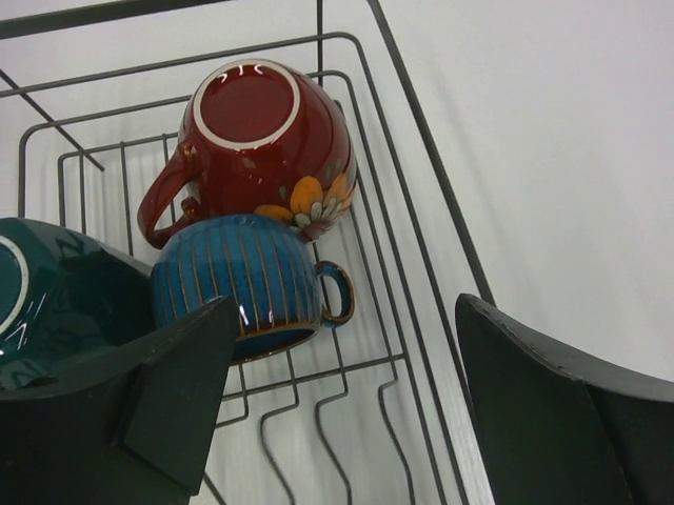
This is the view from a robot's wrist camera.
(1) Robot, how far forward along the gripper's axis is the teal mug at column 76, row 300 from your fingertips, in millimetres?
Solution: 10 mm.
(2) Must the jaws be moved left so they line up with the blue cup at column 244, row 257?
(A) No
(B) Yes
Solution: (B) Yes
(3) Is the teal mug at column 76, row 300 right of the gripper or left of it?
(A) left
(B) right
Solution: (A) left
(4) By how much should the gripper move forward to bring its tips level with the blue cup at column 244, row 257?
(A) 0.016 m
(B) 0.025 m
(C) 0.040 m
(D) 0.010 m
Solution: (C) 0.040 m
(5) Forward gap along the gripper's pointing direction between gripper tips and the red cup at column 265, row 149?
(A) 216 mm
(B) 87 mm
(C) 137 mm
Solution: (B) 87 mm
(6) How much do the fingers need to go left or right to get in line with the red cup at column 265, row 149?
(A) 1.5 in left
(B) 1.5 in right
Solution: (A) 1.5 in left
